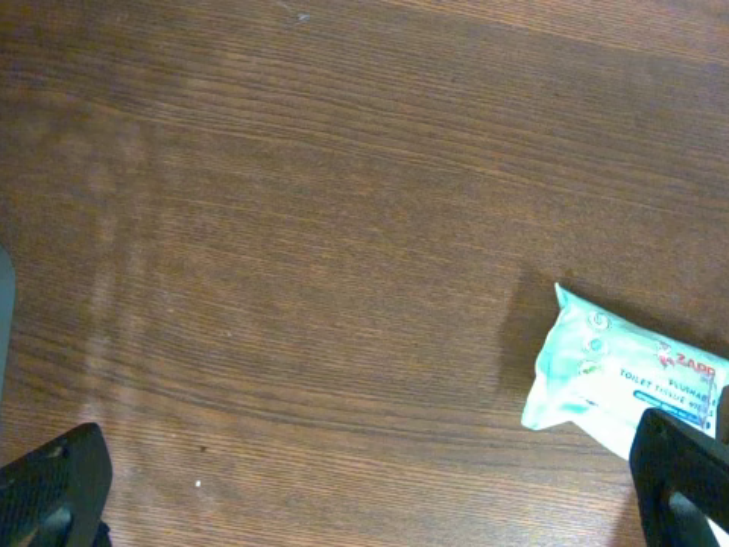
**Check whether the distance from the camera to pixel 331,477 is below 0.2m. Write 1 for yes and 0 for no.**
0

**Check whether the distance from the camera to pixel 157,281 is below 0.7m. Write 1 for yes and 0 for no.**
1

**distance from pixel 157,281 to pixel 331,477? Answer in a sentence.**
My estimate is 0.15m.

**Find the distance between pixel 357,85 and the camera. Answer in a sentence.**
I'd estimate 0.31m.

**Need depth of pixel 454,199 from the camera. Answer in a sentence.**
The camera is 0.31m from pixel 454,199.

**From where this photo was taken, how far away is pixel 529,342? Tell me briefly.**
0.30m.

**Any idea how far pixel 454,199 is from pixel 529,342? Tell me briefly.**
About 0.10m apart.

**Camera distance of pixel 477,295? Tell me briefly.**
0.30m.

